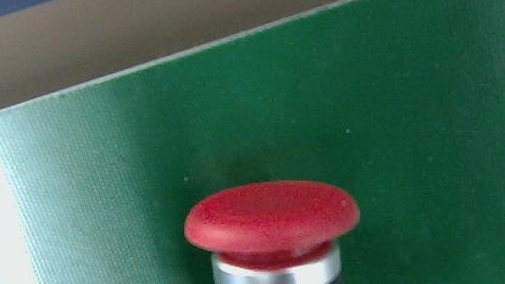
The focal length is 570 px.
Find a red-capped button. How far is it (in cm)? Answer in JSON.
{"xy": [271, 224], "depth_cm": 13.1}
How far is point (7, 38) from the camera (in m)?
0.21
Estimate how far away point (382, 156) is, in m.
0.15
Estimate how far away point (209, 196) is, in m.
0.15
